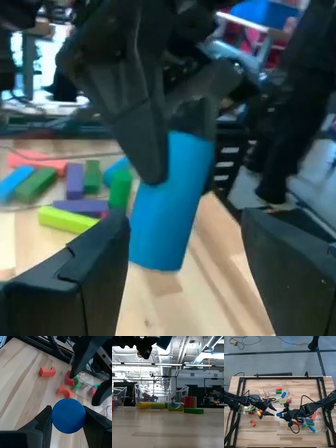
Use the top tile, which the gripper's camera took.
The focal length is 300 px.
**Lateral offset, tool tip to the cylinder near (x=169, y=210)?**
left: 5 mm

**Determine if the end effector, advanced 37 mm along its pointing direction, would still be short of the cylinder near (x=169, y=210). Yes or no?**
no

